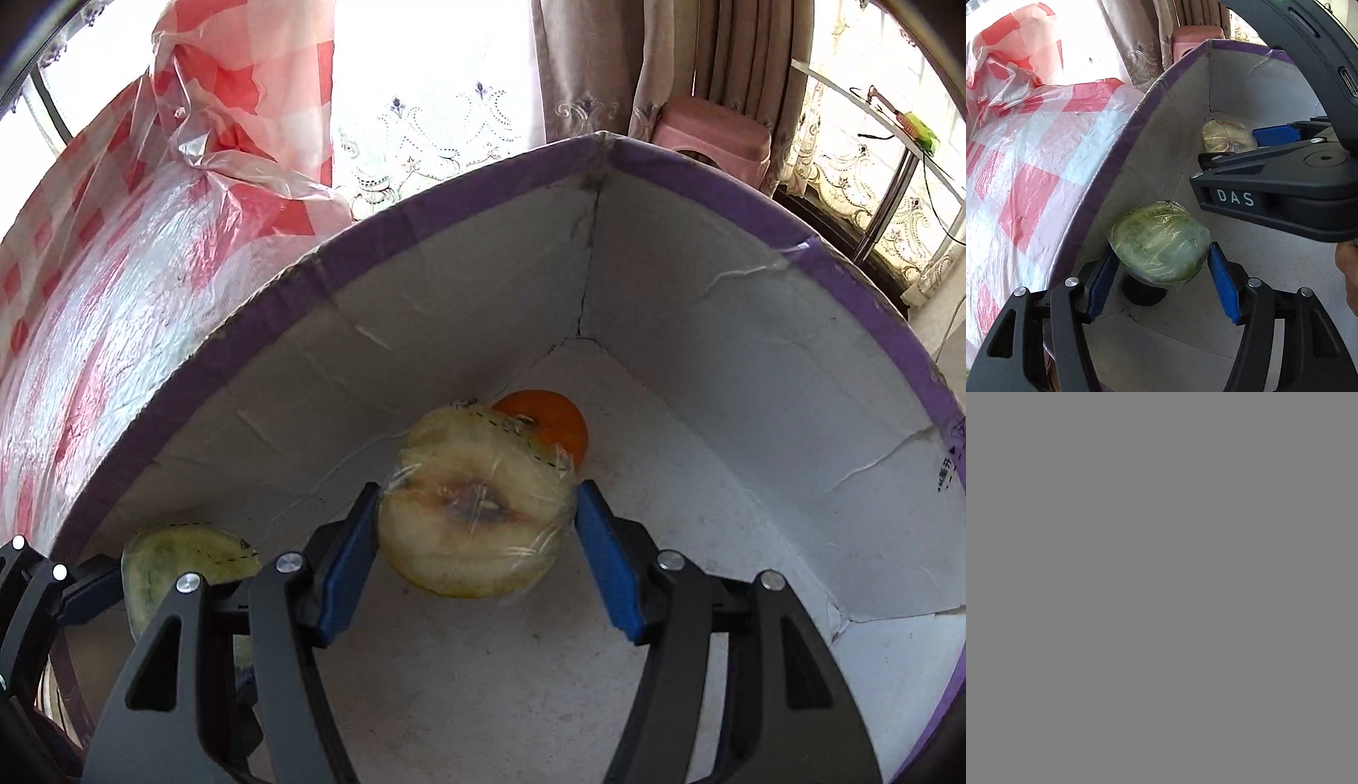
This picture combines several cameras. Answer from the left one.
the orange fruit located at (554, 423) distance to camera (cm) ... 14.0
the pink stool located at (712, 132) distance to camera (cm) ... 54.1
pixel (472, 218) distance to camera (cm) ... 9.9
